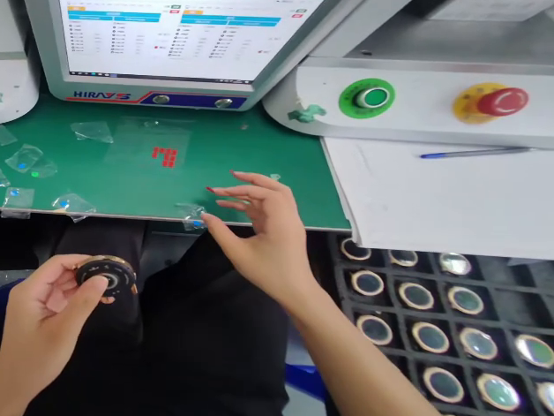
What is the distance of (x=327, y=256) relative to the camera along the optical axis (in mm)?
617

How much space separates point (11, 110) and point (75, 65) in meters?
0.113

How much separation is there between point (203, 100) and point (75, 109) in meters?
0.175

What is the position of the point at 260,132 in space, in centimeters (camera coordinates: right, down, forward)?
(-1.1, -13.5, 44.0)

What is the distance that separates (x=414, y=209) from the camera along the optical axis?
482 millimetres

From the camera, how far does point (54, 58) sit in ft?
0.727

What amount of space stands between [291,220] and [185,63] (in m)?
0.234

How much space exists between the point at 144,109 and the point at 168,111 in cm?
3.4

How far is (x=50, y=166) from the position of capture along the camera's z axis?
27.6 centimetres

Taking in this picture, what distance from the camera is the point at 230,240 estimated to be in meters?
0.291

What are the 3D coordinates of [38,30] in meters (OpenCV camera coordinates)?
(-0.186, -0.220, 0.179)

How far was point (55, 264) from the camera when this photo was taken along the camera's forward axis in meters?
0.179

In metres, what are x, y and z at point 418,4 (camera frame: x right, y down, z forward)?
(0.151, -0.315, 0.446)

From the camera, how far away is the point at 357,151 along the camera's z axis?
1.592 feet

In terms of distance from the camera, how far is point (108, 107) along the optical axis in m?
0.340

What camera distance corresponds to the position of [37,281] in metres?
0.166

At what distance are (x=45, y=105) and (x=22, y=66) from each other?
8.7cm

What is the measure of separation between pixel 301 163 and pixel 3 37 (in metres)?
0.419
